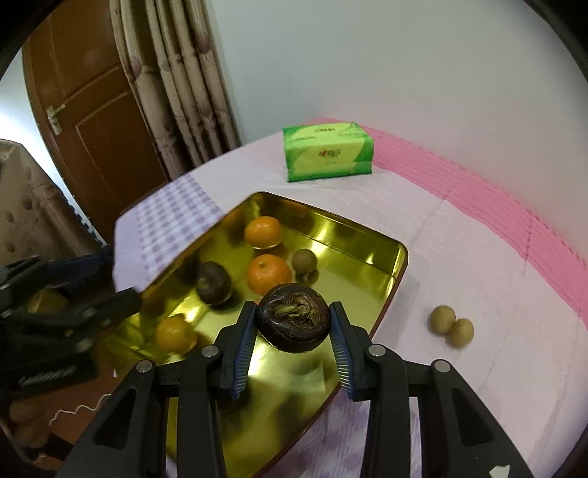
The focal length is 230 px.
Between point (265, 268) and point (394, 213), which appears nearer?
point (265, 268)

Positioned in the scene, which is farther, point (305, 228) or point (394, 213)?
point (394, 213)

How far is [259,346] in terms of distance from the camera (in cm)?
18.0

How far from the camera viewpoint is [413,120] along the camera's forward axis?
358 millimetres

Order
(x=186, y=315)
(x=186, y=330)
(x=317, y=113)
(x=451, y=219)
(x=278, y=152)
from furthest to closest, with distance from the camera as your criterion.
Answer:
(x=317, y=113)
(x=278, y=152)
(x=451, y=219)
(x=186, y=315)
(x=186, y=330)

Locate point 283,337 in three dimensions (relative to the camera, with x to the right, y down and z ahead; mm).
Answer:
(-4, 41, 101)

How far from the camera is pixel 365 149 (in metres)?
0.295

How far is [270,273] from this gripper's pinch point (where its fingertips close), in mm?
67

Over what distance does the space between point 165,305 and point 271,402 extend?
0.139 meters

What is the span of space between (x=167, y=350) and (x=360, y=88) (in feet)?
1.921

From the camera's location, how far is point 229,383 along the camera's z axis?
64mm

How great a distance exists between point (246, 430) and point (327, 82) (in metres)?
0.676

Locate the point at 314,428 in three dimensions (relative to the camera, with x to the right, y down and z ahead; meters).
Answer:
(0.016, 0.132, 0.129)

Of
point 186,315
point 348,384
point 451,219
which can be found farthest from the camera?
point 451,219

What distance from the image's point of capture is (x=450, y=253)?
0.210 meters

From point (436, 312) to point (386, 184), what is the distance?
0.692ft

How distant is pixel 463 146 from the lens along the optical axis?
299mm

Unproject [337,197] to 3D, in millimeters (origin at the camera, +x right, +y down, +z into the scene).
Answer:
(61, -72, 297)

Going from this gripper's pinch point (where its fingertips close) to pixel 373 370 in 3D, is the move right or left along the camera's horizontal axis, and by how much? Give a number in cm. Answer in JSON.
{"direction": "right", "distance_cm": 2.8}

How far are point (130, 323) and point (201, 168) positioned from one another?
0.360 metres

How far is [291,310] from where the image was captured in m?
0.106

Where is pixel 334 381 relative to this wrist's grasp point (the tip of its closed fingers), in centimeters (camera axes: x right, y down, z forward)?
(3.2, 6.5, 2.3)

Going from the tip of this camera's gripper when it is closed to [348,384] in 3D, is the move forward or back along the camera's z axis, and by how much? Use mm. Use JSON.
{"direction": "back", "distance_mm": 60}

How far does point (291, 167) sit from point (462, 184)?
0.284m

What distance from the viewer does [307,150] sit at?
0.975 ft

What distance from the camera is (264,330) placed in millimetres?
106
